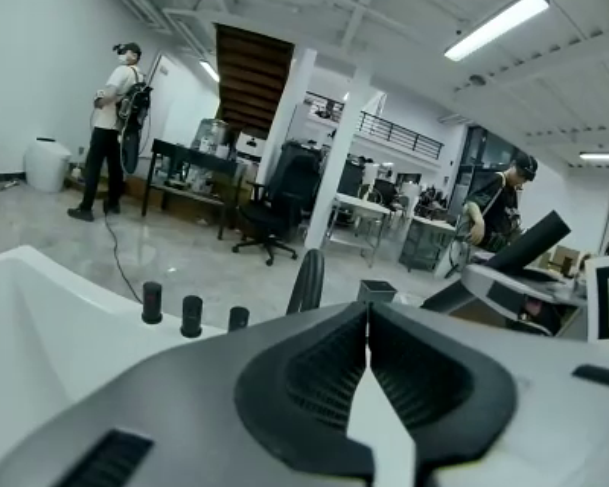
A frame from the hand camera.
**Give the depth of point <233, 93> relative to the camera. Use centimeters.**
Estimated at 389.7 centimeters.

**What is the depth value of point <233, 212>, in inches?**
Somewhere near 121.8 inches.

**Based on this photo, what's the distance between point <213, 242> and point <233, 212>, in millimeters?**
Around 674 millimeters, point to point.

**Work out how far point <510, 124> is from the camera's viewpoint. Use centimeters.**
About 262.8 centimeters from the camera.

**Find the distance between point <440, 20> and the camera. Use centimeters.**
Approximately 134.8 centimeters.

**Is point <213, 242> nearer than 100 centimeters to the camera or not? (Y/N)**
N

